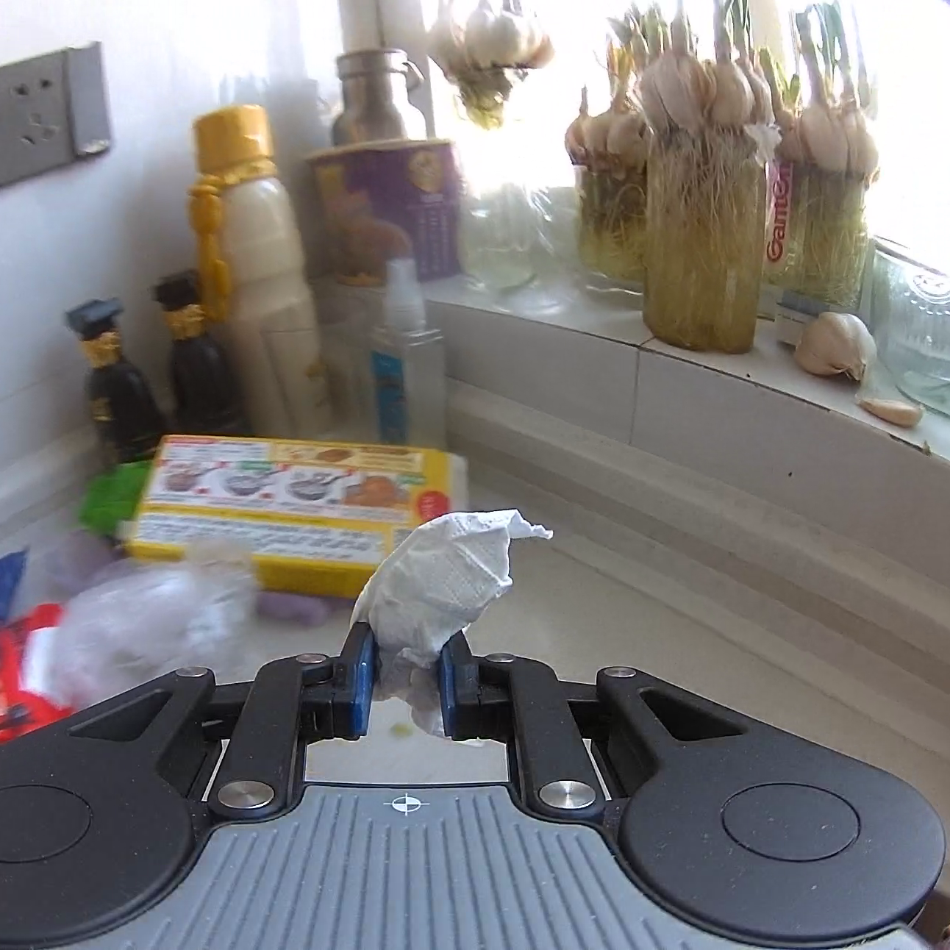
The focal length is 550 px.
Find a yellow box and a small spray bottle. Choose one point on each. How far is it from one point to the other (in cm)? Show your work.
Yellow box: pixel (319, 513), depth ≈ 25.6 cm
Small spray bottle: pixel (405, 351), depth ≈ 29.9 cm
Offset in the image plane ≈ 9.8 cm
Depth offset = 29.9 - 25.6 = 4.3 cm
Straight-line distance = √(offset in the image plane² + depth offset²) = √(9.8² + 4.3²) = 10.7 cm
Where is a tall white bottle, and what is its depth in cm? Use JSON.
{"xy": [242, 211], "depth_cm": 29.0}
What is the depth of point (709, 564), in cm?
24.2
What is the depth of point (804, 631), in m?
0.208
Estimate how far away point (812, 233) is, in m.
0.186
